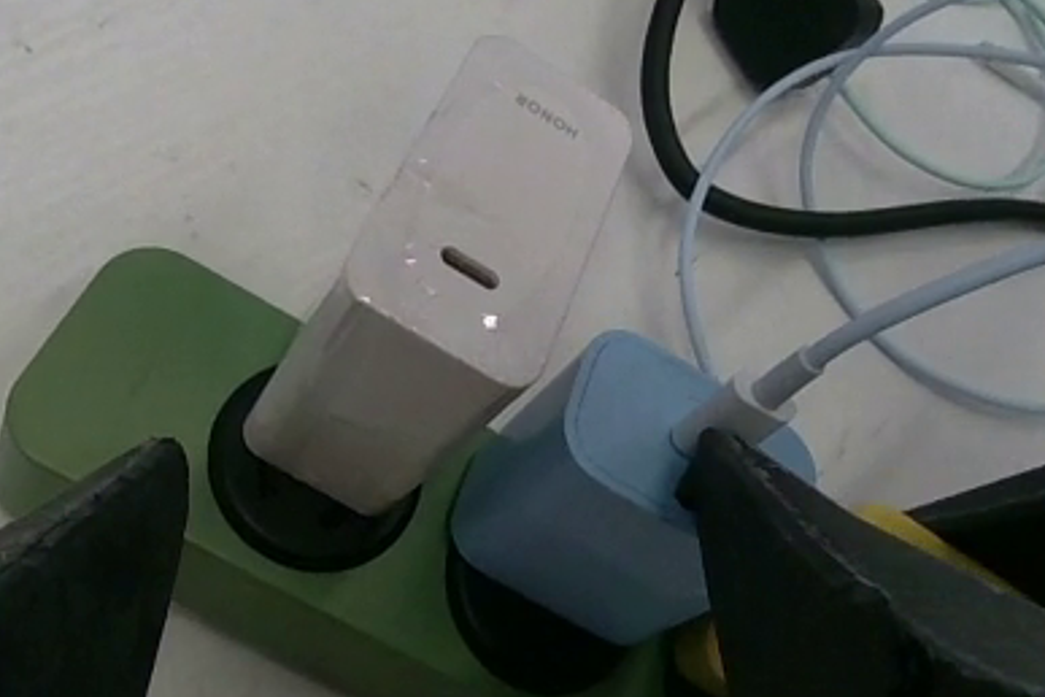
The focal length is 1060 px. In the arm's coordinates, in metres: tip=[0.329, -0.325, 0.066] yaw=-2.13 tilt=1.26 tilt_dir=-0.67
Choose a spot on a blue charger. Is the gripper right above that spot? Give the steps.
Blue charger: pixel (600, 493)
Going straight down, the gripper lands at: (439, 455)
Gap right in the image: about 0.021 m
Gap up in the image: about -0.006 m
Image right, in the arm's axes = (cos(yaw), sin(yaw)) = (cos(-2.13), sin(-2.13)) = (-0.531, -0.848)
Image up, in the arm's axes = (-sin(yaw), cos(yaw)) = (0.848, -0.531)
Move = gap right * image right + gap up * image up = 0.021 * (-0.531, -0.848) + (-0.006) * (0.848, -0.531) = (-0.016, -0.015) m
New position = tip + move = (0.329, -0.325) + (-0.016, -0.015) = (0.313, -0.340) m
Length of the move = sqrt((-0.016)^2 + (-0.015)^2) = 0.022 m
Lined up (within 0.02 m)? 0.022 >= 0.02, so no
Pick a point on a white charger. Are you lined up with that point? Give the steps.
White charger: pixel (441, 287)
Going straight down, the gripper lands at: (439, 455)
Gap right in the image: about -0.006 m
Gap up in the image: about 0.017 m
Image right, in the arm's axes = (cos(yaw), sin(yaw)) = (cos(-2.13), sin(-2.13)) = (-0.531, -0.848)
Image up, in the arm's axes = (-sin(yaw), cos(yaw)) = (0.848, -0.531)
Move = gap right * image right + gap up * image up = -0.006 * (-0.531, -0.848) + 0.017 * (0.848, -0.531) = (0.018, -0.004) m
New position = tip + move = (0.329, -0.325) + (0.018, -0.004) = (0.347, -0.329) m
Length of the move = sqrt(0.018^2 + (-0.004)^2) = 0.018 m
Lined up (within 0.02 m)? 0.018 < 0.02, so yes
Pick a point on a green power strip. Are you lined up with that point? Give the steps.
Green power strip: pixel (117, 398)
Going straight down, the gripper lands at: (439, 455)
Gap right in the image: about -0.044 m
Gap up in the image: about 0.014 m
Image right, in the arm's axes = (cos(yaw), sin(yaw)) = (cos(-2.13), sin(-2.13)) = (-0.531, -0.848)
Image up, in the arm's axes = (-sin(yaw), cos(yaw)) = (0.848, -0.531)
Move = gap right * image right + gap up * image up = -0.044 * (-0.531, -0.848) + 0.014 * (0.848, -0.531) = (0.035, 0.030) m
New position = tip + move = (0.329, -0.325) + (0.035, 0.030) = (0.364, -0.295) m
Length of the move = sqrt(0.035^2 + 0.030^2) = 0.046 m
Lined up (within 0.02 m)? 0.046 >= 0.02, so no
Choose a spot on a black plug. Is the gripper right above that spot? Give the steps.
Black plug: pixel (797, 4)
Going straight down, the gripper lands at: (439, 455)
Gap right in the image: about 0.109 m
Gap up in the image: about 0.138 m
Image right, in the arm's axes = (cos(yaw), sin(yaw)) = (cos(-2.13), sin(-2.13)) = (-0.531, -0.848)
Image up, in the arm's axes = (-sin(yaw), cos(yaw)) = (0.848, -0.531)
Move = gap right * image right + gap up * image up = 0.109 * (-0.531, -0.848) + 0.138 * (0.848, -0.531) = (0.059, -0.166) m
New position = tip + move = (0.329, -0.325) + (0.059, -0.166) = (0.388, -0.491) m
Length of the move = sqrt(0.059^2 + (-0.166)^2) = 0.176 m
Lined up (within 0.02 m)? 0.176 >= 0.02, so no
